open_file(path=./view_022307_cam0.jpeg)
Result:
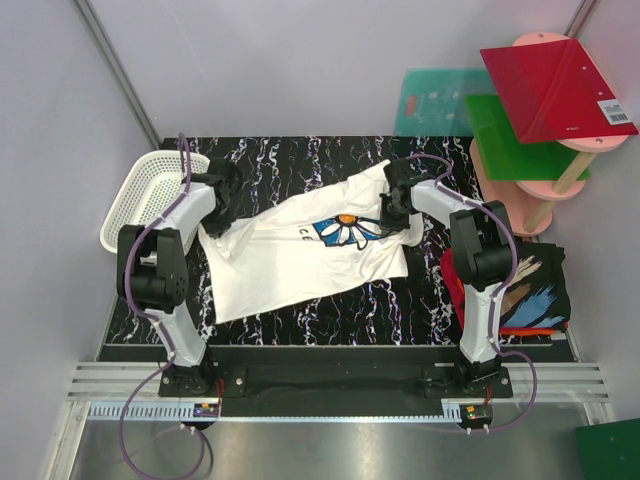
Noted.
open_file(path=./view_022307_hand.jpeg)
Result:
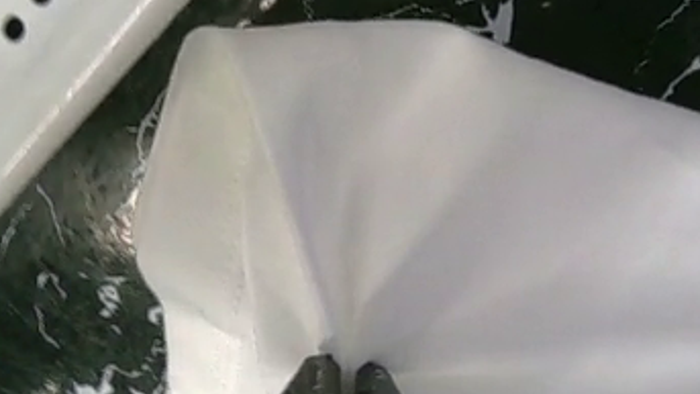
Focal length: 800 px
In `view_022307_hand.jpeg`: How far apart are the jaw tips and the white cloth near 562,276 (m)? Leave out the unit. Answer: 0.061
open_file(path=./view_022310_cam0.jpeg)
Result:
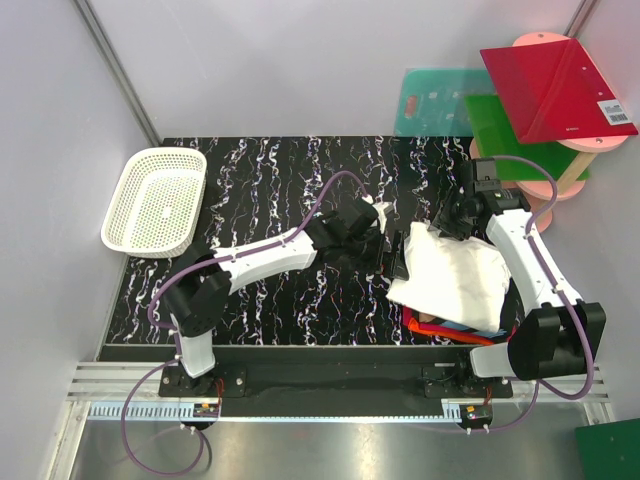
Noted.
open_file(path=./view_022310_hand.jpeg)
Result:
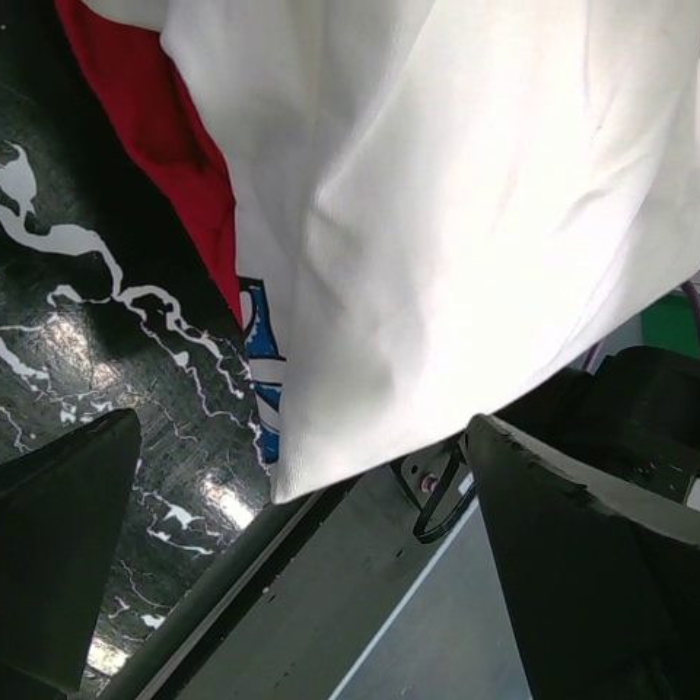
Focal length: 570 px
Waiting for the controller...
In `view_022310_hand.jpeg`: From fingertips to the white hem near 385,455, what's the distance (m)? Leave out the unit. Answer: 0.040
